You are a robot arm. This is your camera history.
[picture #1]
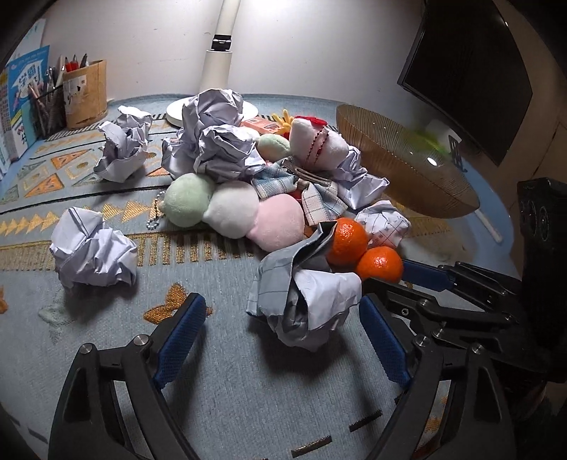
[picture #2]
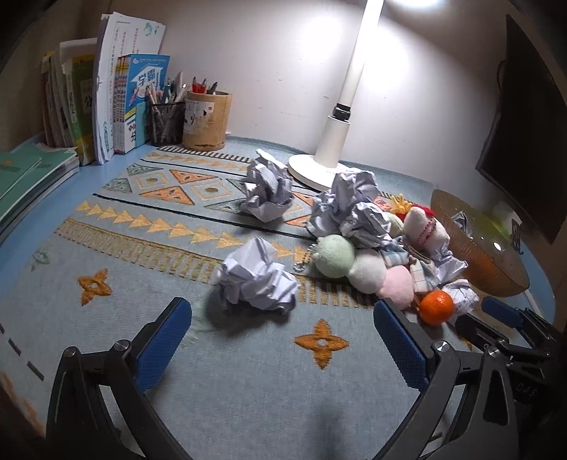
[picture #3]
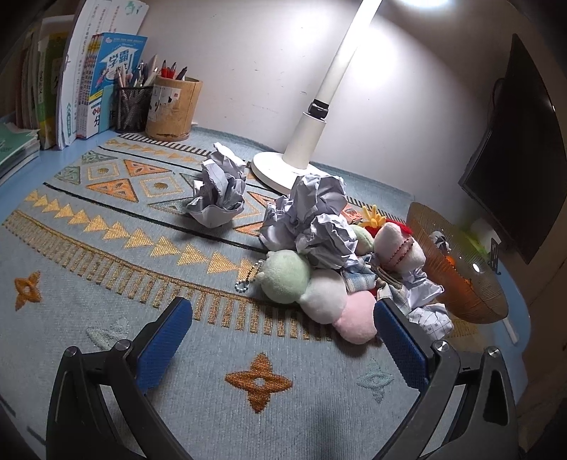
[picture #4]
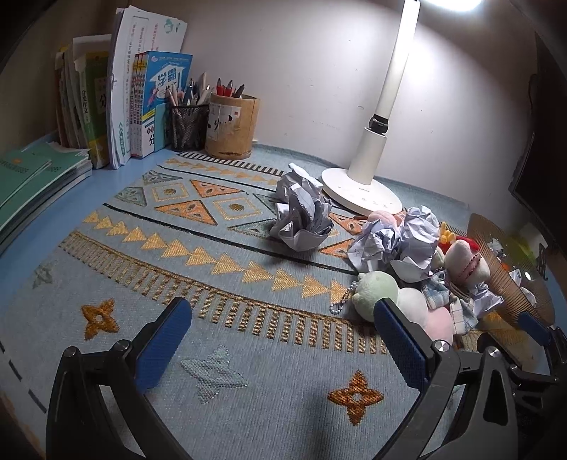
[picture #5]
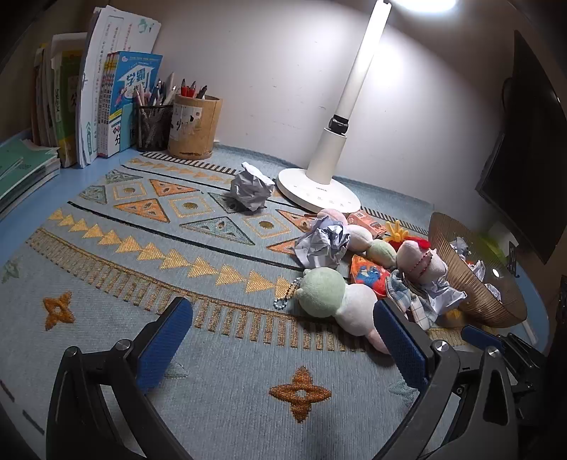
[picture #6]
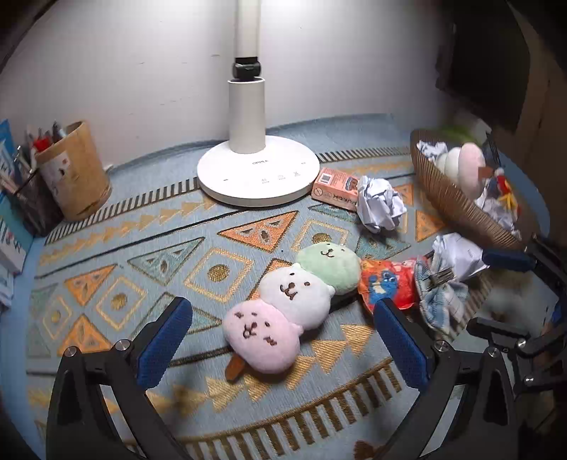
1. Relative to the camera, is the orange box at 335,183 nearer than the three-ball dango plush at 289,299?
no
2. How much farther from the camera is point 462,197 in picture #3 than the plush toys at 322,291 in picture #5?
327mm
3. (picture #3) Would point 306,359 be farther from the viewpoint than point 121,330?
yes
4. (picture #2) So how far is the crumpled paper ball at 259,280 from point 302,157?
approximately 352mm
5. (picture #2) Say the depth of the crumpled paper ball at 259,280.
approximately 138mm
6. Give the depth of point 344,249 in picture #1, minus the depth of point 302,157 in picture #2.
-274mm
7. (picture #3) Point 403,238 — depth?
approximately 196mm
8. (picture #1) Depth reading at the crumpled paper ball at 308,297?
approximately 95mm
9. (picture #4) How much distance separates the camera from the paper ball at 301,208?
approximately 197mm
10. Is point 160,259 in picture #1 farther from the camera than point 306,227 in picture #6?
no
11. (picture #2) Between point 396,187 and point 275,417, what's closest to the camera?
point 275,417
